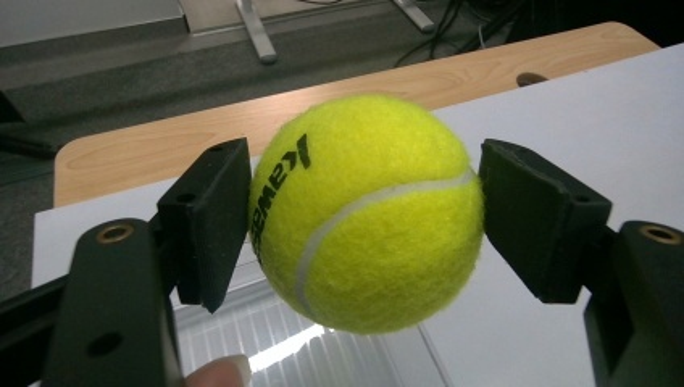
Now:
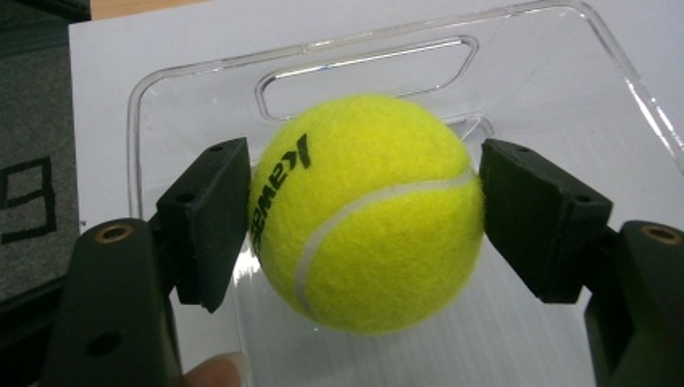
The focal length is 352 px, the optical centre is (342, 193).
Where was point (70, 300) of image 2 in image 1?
on the gripper
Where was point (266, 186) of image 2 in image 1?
on the gripper
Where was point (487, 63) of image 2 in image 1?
hidden
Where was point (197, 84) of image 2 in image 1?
hidden
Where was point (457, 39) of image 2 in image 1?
hidden
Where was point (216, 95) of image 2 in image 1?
hidden
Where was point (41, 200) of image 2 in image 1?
out of view
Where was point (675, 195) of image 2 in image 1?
[475, 299]
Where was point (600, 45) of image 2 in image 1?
hidden
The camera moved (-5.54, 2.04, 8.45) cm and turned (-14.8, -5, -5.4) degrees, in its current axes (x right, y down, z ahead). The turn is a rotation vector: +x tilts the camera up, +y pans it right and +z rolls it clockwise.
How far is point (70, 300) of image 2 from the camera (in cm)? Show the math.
Same point in image 1: it moves with the camera, so can't triangulate
Estimated depth ≈ 5.6 cm
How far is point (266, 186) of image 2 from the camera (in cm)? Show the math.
Same point in image 1: it moves with the camera, so can't triangulate
Estimated depth ≈ 7.7 cm
